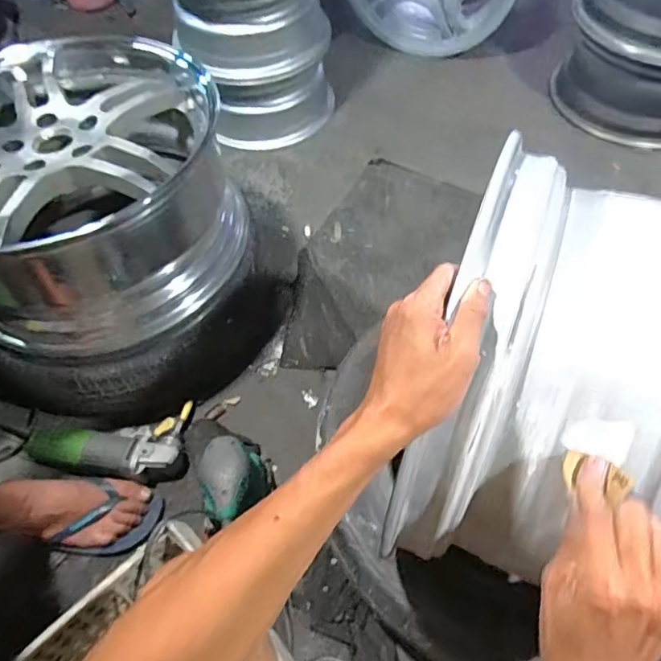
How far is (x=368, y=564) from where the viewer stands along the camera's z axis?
628mm

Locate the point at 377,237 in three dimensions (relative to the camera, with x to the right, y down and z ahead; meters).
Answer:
(0.101, -0.191, 1.123)

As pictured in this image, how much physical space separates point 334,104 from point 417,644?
3.963 ft

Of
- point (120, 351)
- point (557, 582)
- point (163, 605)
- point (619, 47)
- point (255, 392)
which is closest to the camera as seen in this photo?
point (163, 605)

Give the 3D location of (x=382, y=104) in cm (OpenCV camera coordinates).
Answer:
(13.3, -55.7, 134.7)

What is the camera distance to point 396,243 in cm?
111.4

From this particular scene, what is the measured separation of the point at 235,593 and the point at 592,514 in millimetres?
236

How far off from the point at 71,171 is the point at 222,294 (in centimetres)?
27.2

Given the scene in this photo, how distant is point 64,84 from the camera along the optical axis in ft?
3.087

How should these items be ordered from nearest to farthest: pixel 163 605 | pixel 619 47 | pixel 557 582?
pixel 163 605
pixel 557 582
pixel 619 47

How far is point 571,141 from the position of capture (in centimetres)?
121.2

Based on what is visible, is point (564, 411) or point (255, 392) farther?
point (255, 392)

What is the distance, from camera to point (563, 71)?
136.2cm

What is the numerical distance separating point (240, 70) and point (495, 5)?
664 millimetres

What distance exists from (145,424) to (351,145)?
789mm

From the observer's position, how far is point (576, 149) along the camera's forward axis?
121.5 centimetres

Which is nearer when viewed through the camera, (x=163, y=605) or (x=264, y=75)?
(x=163, y=605)

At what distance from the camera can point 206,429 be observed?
3.002 ft

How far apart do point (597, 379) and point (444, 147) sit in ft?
3.229

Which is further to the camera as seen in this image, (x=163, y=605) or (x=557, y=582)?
(x=557, y=582)

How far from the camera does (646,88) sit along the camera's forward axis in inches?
47.35

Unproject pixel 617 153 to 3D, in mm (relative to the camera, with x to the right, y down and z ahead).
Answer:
(644, -391, 1190)

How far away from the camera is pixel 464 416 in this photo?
38.9cm
